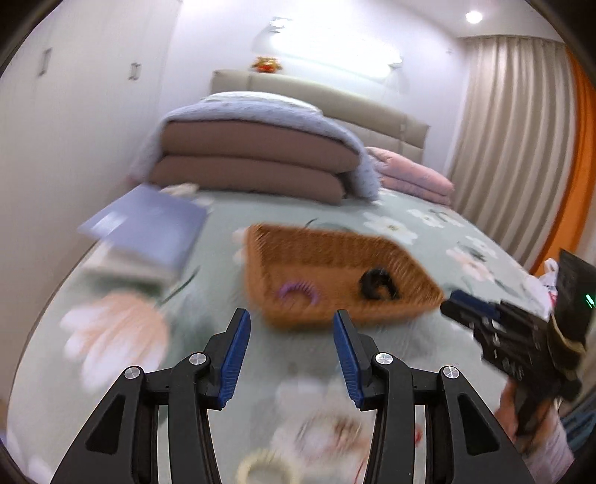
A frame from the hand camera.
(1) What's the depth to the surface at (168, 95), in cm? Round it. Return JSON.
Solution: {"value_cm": 137}
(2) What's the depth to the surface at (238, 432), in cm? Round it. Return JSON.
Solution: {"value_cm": 16}
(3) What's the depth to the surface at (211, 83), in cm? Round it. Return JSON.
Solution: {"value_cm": 131}
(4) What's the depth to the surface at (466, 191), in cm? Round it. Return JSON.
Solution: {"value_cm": 167}
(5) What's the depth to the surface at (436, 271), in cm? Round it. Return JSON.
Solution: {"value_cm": 49}
